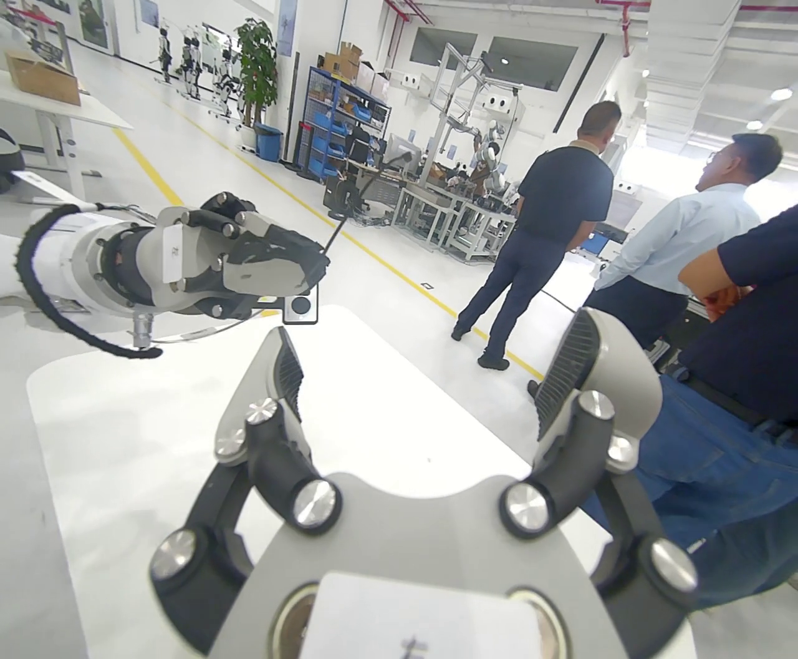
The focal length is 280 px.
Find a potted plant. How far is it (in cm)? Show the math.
Position in the image: (259, 53)
Endpoints: (242, 83), (276, 81)
Span in pixels = sqrt((276 - 242)^2 + (83 - 81)^2) = 34 px
Real span: about 50.3 cm
Depth = focal length * real span / span in pixels = 280 * 50.3 / 34 = 414.2 cm
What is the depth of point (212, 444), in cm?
43.1
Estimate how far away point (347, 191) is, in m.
3.884
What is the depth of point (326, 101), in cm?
435.9
